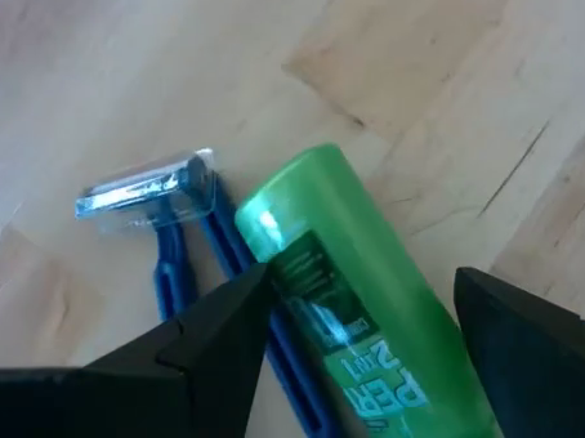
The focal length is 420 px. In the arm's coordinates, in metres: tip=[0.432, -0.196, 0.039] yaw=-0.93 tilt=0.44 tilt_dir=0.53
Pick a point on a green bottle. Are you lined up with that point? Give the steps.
Green bottle: at (354, 314)
Where the gripper would land: (364, 282)
Gap right in the picture ≈ -0.004 m
Gap up in the picture ≈ -0.007 m
Picture right, in the arm's axes = (cos(yaw), sin(yaw)) = (cos(-0.93), sin(-0.93)) = (0.598, -0.802)
Picture up, in the arm's axes = (-sin(yaw), cos(yaw)) = (0.802, 0.598)
Move = gap right · picture right + gap up · picture up = -0.004 · (0.598, -0.802) + (-0.007) · (0.802, 0.598) = (-0.008, -0.001) m
Goal = tip + move = (0.432, -0.196) + (-0.008, -0.001) = (0.424, -0.197) m
Distance to move = √((-0.008)² + (-0.001)²) = 0.008 m
Lined up (within 0.02 m)? 0.008 < 0.02, so yes
